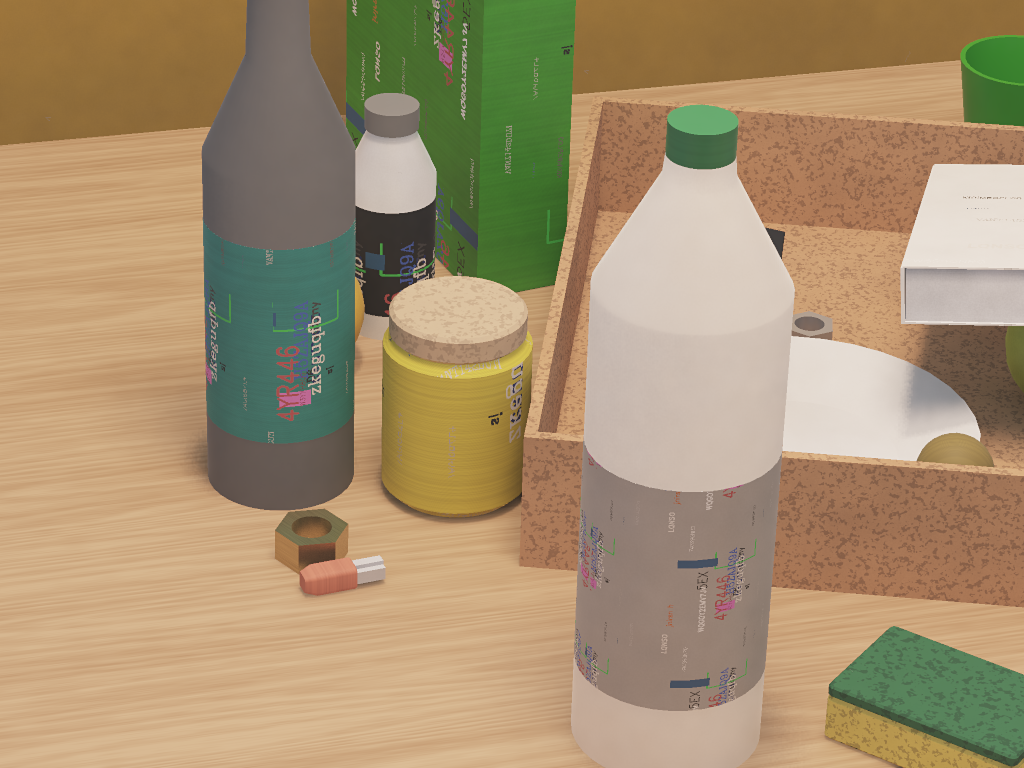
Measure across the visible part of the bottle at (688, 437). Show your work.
Physical span ≈ 8.6 cm
Endpoints: (584, 433), (782, 442)
Span in the image = √((782 - 584)² + (442 - 433)²) = 198 px
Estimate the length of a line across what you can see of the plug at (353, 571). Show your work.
Physical span ≈ 4.4 cm
Endpoints: (299, 582), (384, 566)
Span in the image = √((384 - 299)² + (582 - 566)²) = 86 px
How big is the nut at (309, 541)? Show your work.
Physical span ≈ 3.6 cm
Endpoints: (275, 541), (347, 541)
Span in the image = 347 - 275 = 72 px
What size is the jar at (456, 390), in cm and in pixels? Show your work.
Physical span ≈ 12.3 cm
Endpoints: (455, 517), (458, 276)
Span in the image = √((458 - 455)² + (517 - 276)²) = 241 px
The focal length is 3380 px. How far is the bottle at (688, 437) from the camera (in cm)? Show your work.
Depth = focal length × physical span / span in the image = 3380 × 8.6 / 198 = 146.8 cm
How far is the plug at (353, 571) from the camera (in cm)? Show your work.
Depth = focal length × physical span / span in the image = 3380 × 4.4 / 86 = 172.9 cm
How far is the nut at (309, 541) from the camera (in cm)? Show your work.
Depth = focal length × physical span / span in the image = 3380 × 3.6 / 72 = 169.0 cm
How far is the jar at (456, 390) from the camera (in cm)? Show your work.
Depth = focal length × physical span / span in the image = 3380 × 12.3 / 241 = 172.5 cm
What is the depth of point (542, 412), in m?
1.676
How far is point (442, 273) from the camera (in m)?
1.955
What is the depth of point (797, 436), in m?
1.790
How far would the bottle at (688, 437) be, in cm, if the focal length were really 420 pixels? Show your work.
Depth = focal length × physical span / span in the image = 420 × 8.6 / 198 = 18.2 cm
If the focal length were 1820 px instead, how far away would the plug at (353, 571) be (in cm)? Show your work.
Depth = focal length × physical span / span in the image = 1820 × 4.4 / 86 = 93.1 cm
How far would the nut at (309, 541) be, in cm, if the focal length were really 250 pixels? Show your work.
Depth = focal length × physical span / span in the image = 250 × 3.6 / 72 = 12.5 cm
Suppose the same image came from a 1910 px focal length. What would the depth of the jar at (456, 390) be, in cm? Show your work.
Depth = focal length × physical span / span in the image = 1910 × 12.3 / 241 = 97.5 cm
